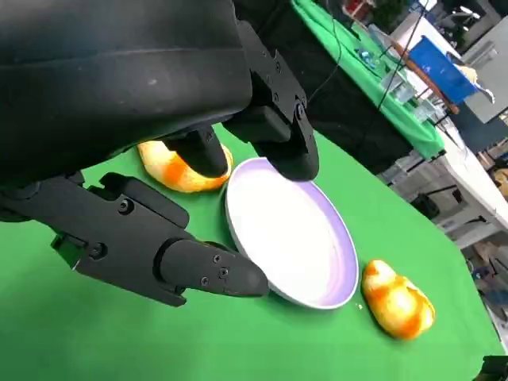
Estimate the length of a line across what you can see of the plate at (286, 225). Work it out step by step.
Real size: about 18.6 cm
Edge pixels: (236, 169), (348, 300)
Apparent size = sqrt((348 - 236)^2 + (300 - 169)^2) = 172 px
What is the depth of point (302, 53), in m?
0.865
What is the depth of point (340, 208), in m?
0.495
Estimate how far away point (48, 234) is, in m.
0.215
